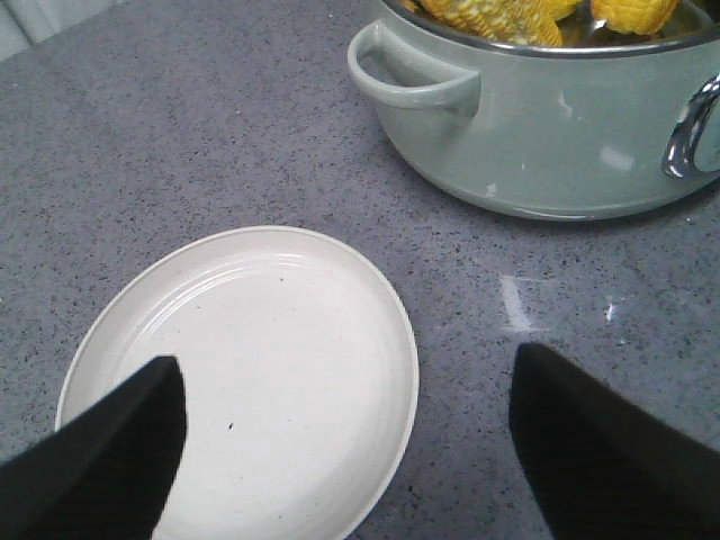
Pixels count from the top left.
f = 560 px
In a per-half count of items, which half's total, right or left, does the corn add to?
right
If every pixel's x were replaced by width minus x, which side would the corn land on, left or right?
left
